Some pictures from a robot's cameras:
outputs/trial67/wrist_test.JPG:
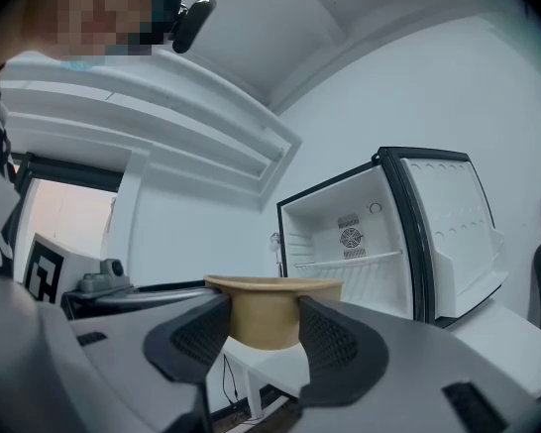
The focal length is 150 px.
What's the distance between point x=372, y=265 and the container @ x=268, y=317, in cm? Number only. 57.9
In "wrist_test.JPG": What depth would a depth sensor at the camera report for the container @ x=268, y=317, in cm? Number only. 8.6
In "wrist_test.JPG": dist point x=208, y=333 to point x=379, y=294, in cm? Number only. 62.7
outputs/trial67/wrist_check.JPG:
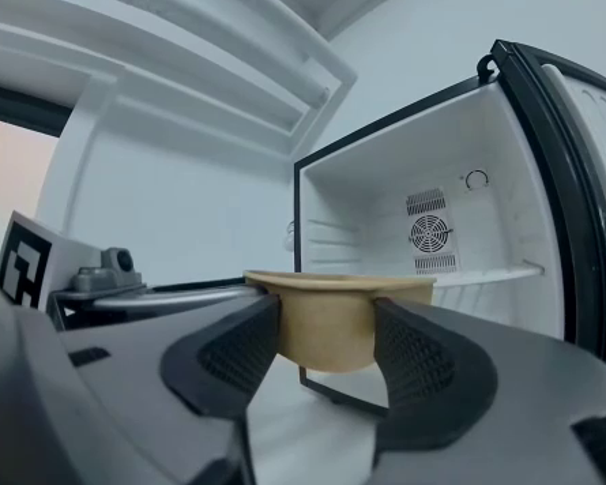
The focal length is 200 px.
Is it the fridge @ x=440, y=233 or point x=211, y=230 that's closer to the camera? fridge @ x=440, y=233
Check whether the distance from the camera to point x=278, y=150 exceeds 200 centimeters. no
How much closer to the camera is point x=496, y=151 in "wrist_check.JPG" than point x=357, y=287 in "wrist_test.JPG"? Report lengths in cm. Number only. 27.4
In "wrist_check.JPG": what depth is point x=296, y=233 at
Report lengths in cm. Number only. 41.4
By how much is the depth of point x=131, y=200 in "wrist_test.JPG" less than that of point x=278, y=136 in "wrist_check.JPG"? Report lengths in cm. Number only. 47.6
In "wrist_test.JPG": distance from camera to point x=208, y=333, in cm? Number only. 6.4
